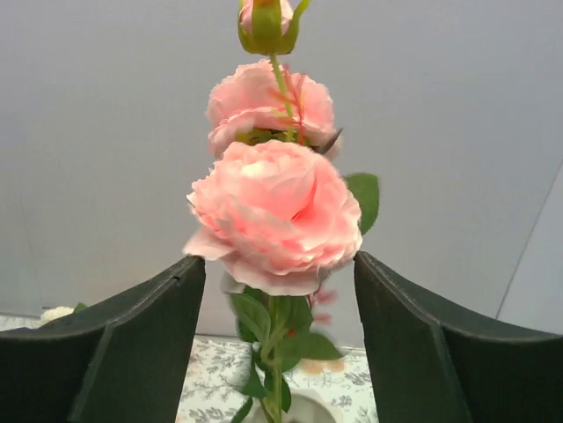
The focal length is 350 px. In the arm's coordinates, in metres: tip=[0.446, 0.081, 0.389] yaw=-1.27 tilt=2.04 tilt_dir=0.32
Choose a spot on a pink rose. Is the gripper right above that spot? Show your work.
Pink rose: pixel (278, 213)
Going straight down, the gripper lands at: (278, 260)
Error right in the image: about -0.001 m
Error up in the image: about -0.006 m (measured parallel to the ground, though from here the point appears above the landing spot)
Image right, in the arm's axes = (cos(yaw), sin(yaw)) = (cos(-1.27), sin(-1.27)) = (0.296, -0.955)
Image up, in the arm's axes = (-sin(yaw), cos(yaw)) = (0.955, 0.296)
Move = error right * image right + error up * image up = -0.001 * (0.296, -0.955) + (-0.006) * (0.955, 0.296) = (-0.006, -0.001) m
New position = tip + move = (0.446, 0.081) + (-0.006, -0.001) = (0.440, 0.080) m
Length of the move = sqrt((-0.006)^2 + (-0.001)^2) = 0.006 m
Lined up (within 0.02 m)? 0.006 < 0.02, so yes
